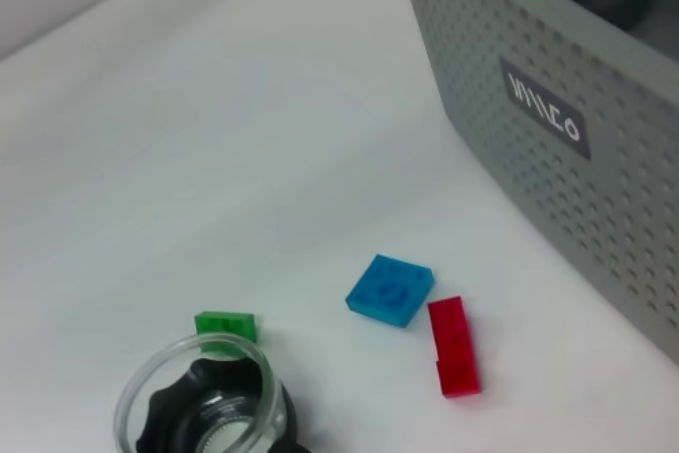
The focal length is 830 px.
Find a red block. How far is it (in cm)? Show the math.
Position in the image: (457, 374)
Edge pixels: (436, 351), (471, 344)
Size in pixels = sqrt((471 - 436)^2 + (351 - 344)^2) = 36 px
Physical size ≈ 1.5 cm
Distance from the camera = focal length * physical size / size in pixels = 830 * 1.5 / 36 = 34.6 cm
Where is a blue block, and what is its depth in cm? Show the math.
Position in the image: (394, 287)
Edge pixels: (361, 280), (423, 301)
Size in pixels = sqrt((423 - 361)^2 + (301 - 280)^2) = 65 px
Physical size ≈ 3.3 cm
Distance from the camera = focal length * physical size / size in pixels = 830 * 3.3 / 65 = 42.1 cm
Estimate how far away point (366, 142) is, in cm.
49.6
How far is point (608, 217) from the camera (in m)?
0.31
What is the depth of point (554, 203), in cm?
35.1
